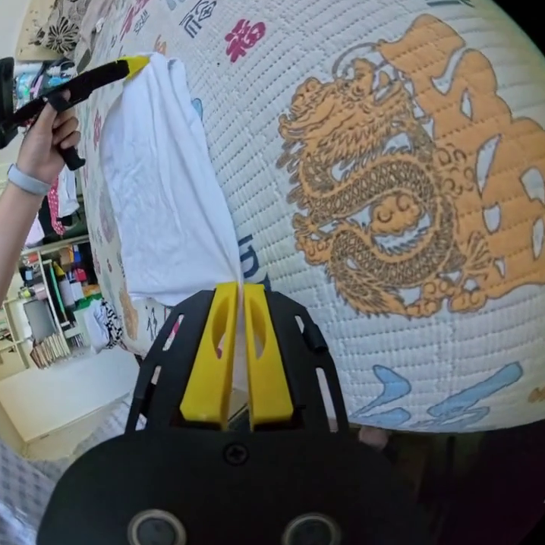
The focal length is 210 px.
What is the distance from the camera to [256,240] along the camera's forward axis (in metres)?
0.166

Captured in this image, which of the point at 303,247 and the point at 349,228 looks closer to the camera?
the point at 349,228

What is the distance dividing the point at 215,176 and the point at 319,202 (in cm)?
9.6

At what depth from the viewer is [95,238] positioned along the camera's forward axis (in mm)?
612

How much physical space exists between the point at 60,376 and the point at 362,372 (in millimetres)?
3131

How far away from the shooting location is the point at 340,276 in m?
0.132

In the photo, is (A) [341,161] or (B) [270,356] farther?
(A) [341,161]

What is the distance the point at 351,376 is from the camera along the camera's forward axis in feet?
0.464

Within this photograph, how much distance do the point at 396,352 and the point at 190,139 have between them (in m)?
0.238

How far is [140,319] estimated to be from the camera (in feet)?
1.389

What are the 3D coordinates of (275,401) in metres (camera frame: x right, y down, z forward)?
(0.002, 0.040, 0.060)

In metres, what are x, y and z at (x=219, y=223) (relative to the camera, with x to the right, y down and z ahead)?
(-0.042, -0.040, 0.168)

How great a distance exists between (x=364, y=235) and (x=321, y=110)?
0.080 meters

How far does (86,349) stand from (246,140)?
299.4 cm

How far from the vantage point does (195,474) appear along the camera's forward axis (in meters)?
0.033

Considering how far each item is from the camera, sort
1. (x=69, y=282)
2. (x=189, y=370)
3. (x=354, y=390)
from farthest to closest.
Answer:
1. (x=69, y=282)
2. (x=354, y=390)
3. (x=189, y=370)

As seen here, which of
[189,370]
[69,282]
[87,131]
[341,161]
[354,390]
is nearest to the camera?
[189,370]

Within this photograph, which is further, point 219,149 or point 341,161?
point 219,149

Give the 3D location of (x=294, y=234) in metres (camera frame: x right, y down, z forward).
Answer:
(0.015, -0.026, 0.144)

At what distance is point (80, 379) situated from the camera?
1.701 meters

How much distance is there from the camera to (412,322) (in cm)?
11.0

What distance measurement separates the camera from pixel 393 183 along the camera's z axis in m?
0.100

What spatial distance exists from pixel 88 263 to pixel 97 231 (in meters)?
1.991
